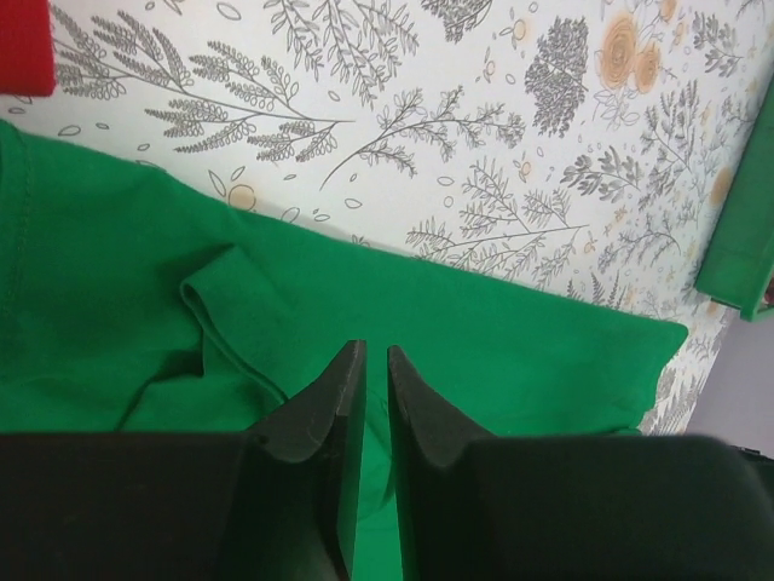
How far should the end effector advance along its axis to be level with the floral table cover at pixel (549, 145)?
[1] 0.16 m [2] 0.09 m [3] 0.04 m
1
does the gripper need to shift right to line up with the floral table cover at pixel (549, 145)
[1] Yes [2] No
1
Must the jaws be moved left so they line up with the green cloth at pixel (162, 308)?
[1] Yes [2] No
1
